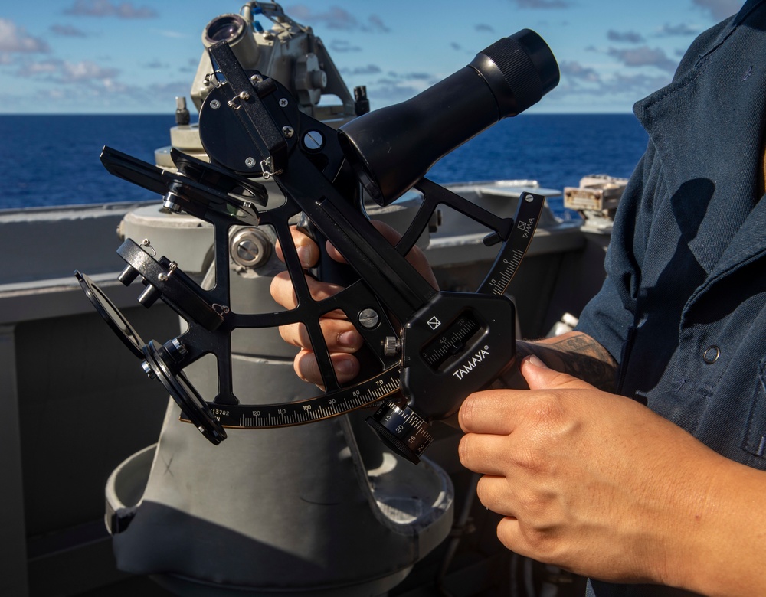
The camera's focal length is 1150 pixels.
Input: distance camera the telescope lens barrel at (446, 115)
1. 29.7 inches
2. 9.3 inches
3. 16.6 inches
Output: 1
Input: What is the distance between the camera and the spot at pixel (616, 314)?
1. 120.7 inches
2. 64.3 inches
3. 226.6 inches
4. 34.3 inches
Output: 4
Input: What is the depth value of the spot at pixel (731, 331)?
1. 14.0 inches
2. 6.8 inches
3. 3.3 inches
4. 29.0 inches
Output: 4
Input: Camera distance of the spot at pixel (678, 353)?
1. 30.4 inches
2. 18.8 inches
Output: 1
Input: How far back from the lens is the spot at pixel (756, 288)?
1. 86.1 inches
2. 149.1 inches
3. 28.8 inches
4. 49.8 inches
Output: 3
